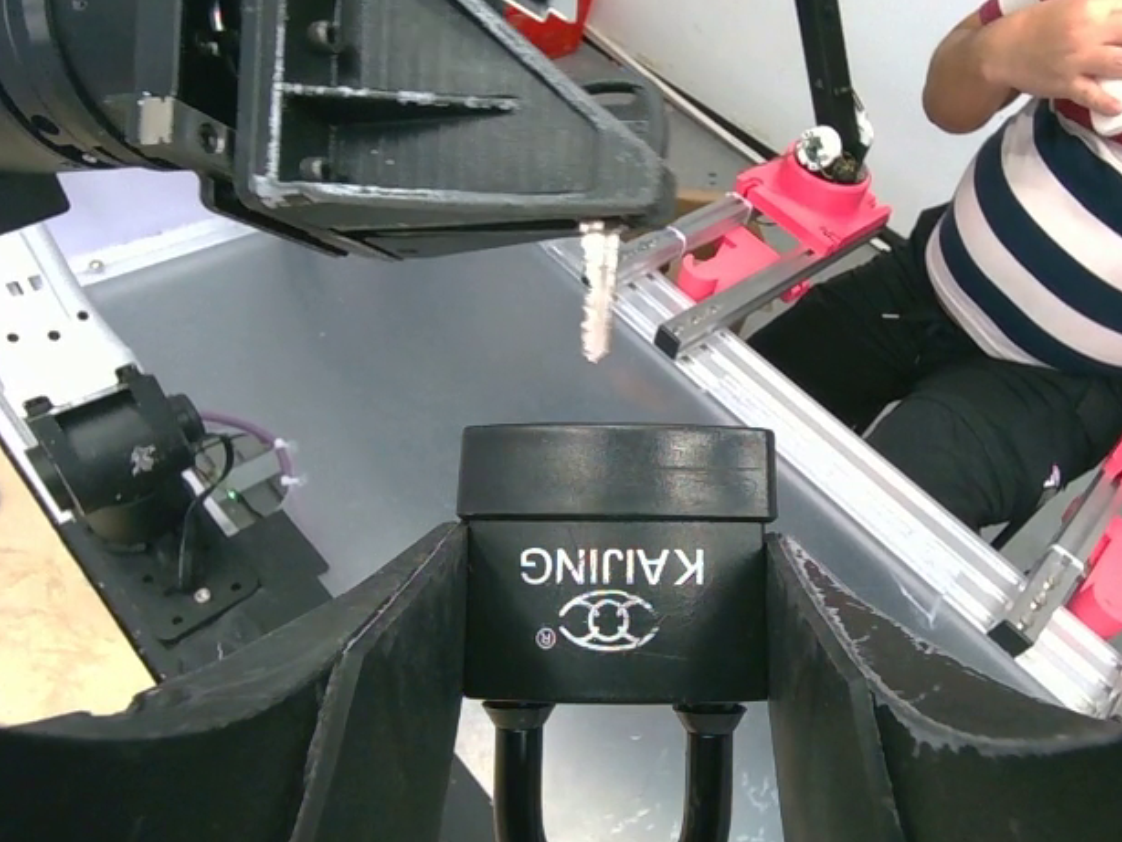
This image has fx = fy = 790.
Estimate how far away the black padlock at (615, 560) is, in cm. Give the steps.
Actual size ≈ 4.6 cm
Endpoints: (614, 701), (617, 425)
Size in pixels = √((617 - 614)² + (701 - 425)²) = 276 px
Distance from the camera = focal length × actual size / size in pixels = 790 × 4.6 / 276 = 13.2 cm
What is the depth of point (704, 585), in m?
0.129
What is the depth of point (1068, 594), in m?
0.706
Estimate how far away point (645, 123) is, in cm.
16.7
